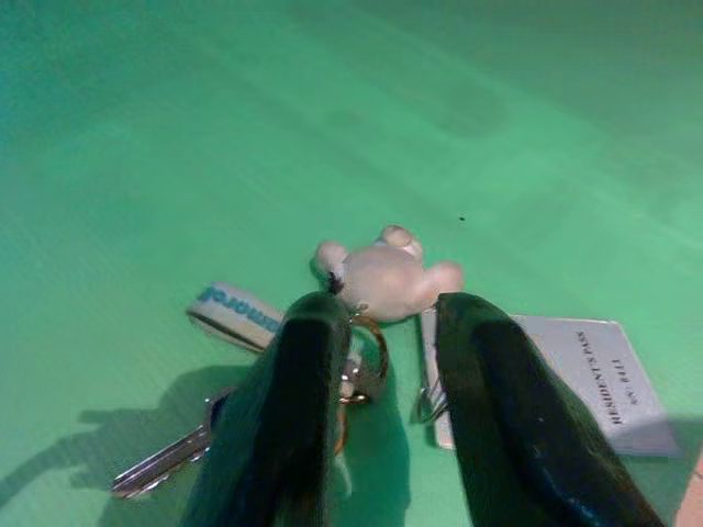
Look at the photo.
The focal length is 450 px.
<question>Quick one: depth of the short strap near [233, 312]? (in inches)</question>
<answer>Around 5.9in.</answer>
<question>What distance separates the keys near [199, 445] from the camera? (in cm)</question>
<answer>The camera is 12.7cm from the keys near [199, 445].</answer>
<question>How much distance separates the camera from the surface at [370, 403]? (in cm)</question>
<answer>Estimated at 13.8cm.</answer>
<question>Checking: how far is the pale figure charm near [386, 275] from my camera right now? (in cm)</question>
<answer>It's roughly 14.5cm from the lens.</answer>
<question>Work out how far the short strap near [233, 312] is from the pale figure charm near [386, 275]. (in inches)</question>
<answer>Around 2.1in, point to point.</answer>
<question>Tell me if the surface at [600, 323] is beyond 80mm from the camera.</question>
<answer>Yes.</answer>
